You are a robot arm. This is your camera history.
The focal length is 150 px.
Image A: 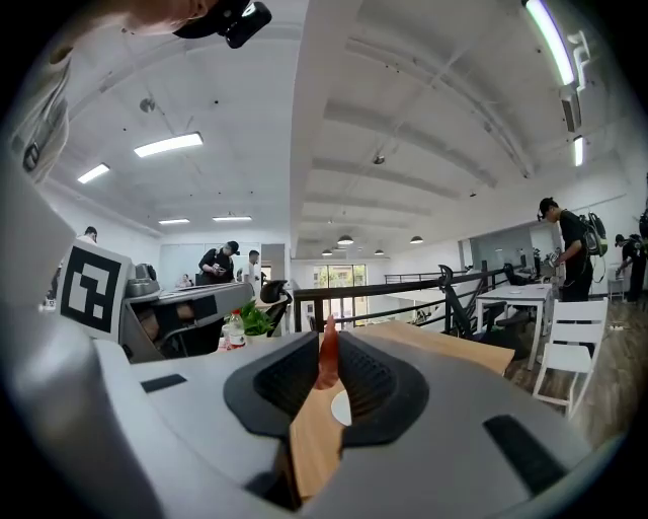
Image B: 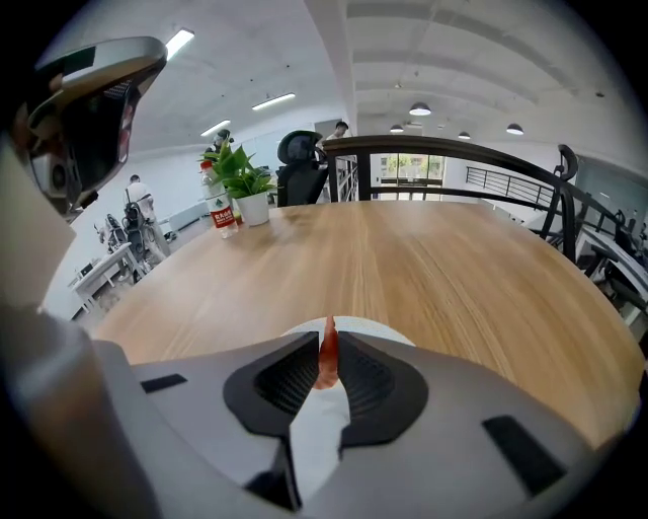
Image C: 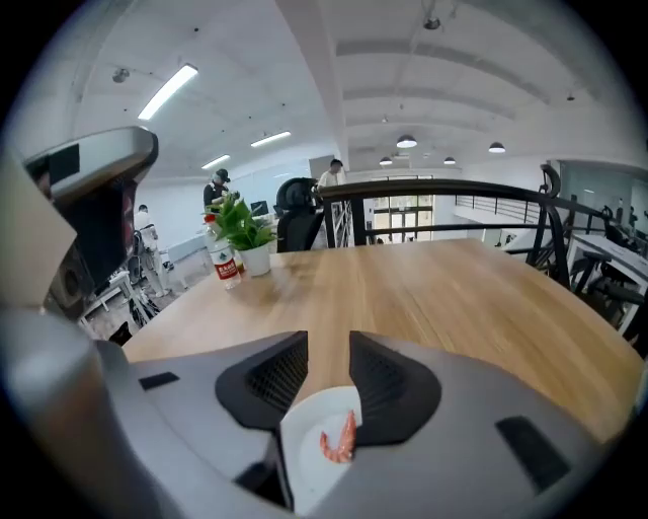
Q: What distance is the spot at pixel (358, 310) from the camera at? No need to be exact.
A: 1 ft
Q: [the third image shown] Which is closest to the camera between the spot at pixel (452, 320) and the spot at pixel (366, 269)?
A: The spot at pixel (452, 320)
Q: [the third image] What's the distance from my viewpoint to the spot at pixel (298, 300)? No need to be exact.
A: 1 ft
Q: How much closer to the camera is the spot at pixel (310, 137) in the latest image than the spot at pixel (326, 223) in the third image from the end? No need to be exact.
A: 7 ft
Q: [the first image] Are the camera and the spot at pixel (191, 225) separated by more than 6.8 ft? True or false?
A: True
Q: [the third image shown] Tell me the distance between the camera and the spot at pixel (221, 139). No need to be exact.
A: 12 ft
